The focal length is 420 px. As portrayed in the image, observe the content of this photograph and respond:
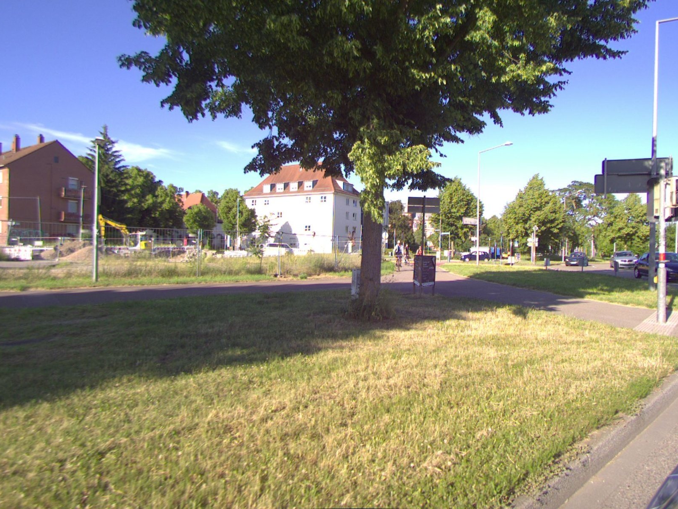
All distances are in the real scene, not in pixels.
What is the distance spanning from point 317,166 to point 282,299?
3444mm

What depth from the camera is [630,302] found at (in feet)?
38.9

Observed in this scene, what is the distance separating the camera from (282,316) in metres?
7.94

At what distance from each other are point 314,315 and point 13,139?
63.8 metres

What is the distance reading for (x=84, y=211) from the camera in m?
55.2

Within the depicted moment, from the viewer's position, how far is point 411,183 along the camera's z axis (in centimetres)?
1218

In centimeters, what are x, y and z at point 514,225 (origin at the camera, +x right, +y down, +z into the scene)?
(2528, -398, 5928)

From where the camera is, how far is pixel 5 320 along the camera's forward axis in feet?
25.6

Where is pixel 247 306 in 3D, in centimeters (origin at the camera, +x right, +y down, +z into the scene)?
(-202, 110, 942)

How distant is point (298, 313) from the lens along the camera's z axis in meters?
8.23

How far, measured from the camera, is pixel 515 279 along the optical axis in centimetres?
1837

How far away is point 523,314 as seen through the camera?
29.5 feet

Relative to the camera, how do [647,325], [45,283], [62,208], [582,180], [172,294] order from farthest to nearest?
[582,180], [62,208], [45,283], [172,294], [647,325]

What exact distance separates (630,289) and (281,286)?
12.0 m

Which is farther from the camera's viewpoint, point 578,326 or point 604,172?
point 604,172

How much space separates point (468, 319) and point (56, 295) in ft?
33.3

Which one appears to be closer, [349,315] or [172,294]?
[349,315]

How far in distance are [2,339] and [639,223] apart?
78.8 m

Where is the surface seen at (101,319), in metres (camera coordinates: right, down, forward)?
(-4.40, 1.16, 8.06)

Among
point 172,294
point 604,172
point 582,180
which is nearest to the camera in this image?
point 172,294

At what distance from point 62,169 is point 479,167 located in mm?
49012

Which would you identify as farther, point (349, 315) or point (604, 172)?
point (604, 172)

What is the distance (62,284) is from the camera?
500 inches
